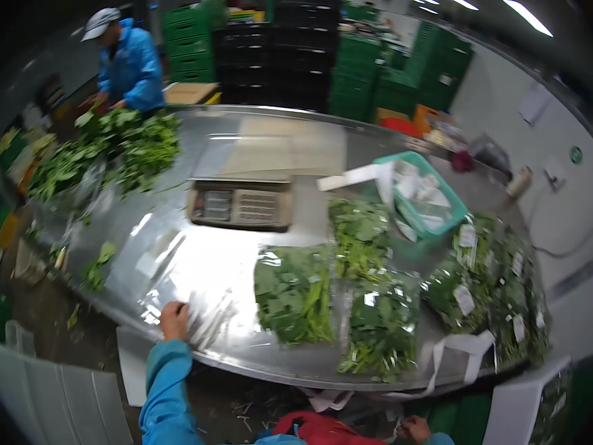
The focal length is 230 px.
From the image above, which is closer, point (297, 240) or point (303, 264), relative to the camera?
point (303, 264)

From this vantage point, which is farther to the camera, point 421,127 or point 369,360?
point 421,127

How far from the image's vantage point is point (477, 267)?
0.569 meters

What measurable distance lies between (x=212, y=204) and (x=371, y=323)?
1.878ft

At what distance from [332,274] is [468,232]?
53.6 cm

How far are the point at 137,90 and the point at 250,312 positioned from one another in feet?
4.050

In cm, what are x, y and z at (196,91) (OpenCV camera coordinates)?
(-79.2, -103.4, 145.2)

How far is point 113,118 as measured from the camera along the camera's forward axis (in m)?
0.773

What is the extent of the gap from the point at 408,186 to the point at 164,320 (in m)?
0.874

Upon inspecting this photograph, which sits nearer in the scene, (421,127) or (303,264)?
(303,264)

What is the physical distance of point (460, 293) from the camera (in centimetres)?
51.7

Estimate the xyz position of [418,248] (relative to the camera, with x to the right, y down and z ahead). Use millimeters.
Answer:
(415, 88, 690)

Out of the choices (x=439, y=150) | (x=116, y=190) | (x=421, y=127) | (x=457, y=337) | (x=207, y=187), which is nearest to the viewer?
(x=457, y=337)

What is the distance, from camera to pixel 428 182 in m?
0.777

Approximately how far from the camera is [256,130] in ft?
2.562

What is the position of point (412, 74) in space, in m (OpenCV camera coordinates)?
(1.151, -1.475, 1.685)

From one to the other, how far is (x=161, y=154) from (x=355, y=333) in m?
0.967

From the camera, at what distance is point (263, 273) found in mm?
556

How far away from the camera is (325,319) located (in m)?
0.524

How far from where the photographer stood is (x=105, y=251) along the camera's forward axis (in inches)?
23.25

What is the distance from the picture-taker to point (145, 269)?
0.584m

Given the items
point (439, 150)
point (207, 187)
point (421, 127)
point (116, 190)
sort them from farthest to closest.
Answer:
1. point (421, 127)
2. point (439, 150)
3. point (116, 190)
4. point (207, 187)

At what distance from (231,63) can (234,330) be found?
7.300ft
